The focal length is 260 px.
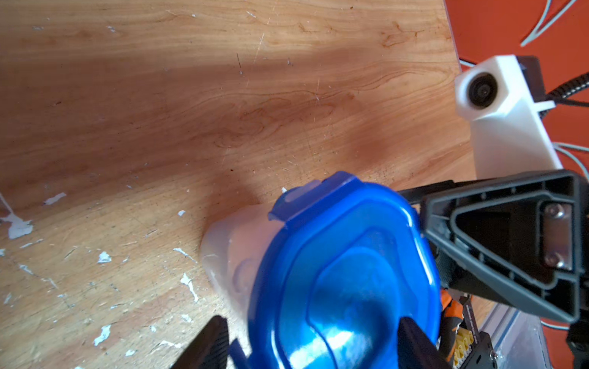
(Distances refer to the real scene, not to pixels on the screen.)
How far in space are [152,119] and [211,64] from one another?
0.06 meters

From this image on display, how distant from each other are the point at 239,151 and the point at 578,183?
0.717ft

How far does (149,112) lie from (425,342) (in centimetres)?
20.6

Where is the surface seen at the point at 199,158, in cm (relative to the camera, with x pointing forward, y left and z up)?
(20.5, 7.2, 1.9)

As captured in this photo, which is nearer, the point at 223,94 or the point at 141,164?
the point at 141,164

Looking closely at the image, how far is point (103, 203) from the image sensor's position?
0.17 metres

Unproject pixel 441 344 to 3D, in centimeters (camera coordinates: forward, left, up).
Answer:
(30.2, -18.3, -18.6)

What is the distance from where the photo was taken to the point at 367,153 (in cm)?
28.9

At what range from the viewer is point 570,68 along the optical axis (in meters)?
0.36

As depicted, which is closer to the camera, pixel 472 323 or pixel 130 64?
pixel 130 64

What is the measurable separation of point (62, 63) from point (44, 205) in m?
0.08

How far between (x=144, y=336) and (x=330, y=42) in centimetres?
29.5

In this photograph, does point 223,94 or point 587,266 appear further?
point 223,94

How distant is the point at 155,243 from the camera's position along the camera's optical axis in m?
0.19

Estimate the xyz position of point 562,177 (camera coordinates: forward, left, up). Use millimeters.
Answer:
(123, -142, 3)

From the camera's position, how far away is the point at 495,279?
0.12m

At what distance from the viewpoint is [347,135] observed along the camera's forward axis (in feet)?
0.91

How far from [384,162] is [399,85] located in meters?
0.10

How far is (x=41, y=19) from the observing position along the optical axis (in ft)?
0.56

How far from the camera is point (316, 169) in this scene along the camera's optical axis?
254 mm

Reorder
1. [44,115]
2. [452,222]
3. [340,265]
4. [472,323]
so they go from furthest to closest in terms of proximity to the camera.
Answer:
[472,323] → [44,115] → [452,222] → [340,265]

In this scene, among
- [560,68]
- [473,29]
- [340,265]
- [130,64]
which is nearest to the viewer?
[340,265]

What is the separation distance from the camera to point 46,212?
0.16 metres
